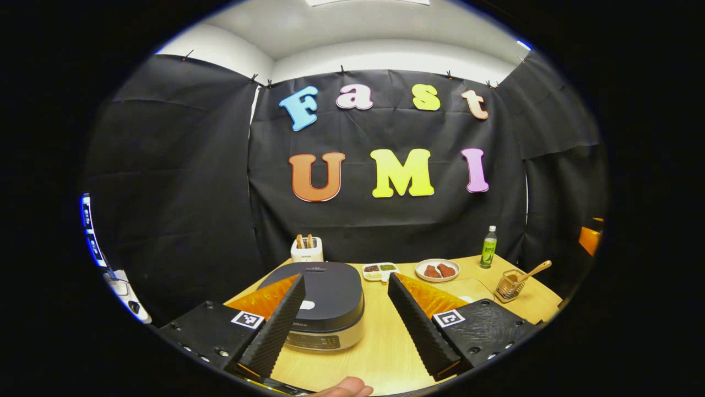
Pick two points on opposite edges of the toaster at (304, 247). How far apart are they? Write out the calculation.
True size ~ 12.0 cm
Edge pixels: (290, 248), (322, 247)
Apparent size = sqrt((322 - 290)**2 + (248 - 247)**2) = 32 px
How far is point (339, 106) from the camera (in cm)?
91.7
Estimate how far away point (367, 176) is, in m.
0.943
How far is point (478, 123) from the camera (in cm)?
82.1
